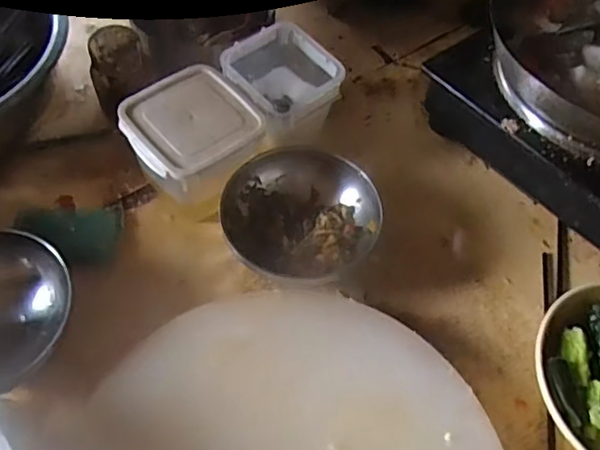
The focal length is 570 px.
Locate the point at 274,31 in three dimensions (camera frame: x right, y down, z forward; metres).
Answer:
(-0.032, -0.244, 0.722)

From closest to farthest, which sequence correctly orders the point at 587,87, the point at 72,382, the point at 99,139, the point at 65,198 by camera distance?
1. the point at 72,382
2. the point at 587,87
3. the point at 65,198
4. the point at 99,139

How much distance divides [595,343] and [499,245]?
17.4 cm

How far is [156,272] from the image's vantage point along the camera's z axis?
0.650 meters

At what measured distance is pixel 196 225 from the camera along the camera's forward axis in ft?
2.257

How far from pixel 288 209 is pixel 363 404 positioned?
0.239 meters

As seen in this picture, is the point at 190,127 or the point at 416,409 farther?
the point at 190,127

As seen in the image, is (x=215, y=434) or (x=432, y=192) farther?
(x=432, y=192)

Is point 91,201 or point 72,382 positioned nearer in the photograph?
point 72,382

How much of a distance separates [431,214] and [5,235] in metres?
0.474

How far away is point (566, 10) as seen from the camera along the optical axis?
72.7cm

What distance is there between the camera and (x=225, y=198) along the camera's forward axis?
2.056 ft

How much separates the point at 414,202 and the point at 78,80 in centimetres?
49.8

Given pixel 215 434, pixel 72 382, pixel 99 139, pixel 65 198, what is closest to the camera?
pixel 215 434

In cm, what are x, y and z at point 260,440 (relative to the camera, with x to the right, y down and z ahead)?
(-3.4, 18.9, 50.4)

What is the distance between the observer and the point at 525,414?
569mm

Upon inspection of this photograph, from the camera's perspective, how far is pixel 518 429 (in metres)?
0.561

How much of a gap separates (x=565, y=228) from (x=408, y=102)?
0.881 ft

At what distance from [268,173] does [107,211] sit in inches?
7.81

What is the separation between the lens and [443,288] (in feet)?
2.140

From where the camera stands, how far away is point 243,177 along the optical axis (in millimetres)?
642

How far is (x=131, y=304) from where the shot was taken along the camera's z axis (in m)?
0.627

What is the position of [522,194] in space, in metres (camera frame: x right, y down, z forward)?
(0.283, -0.038, 0.728)
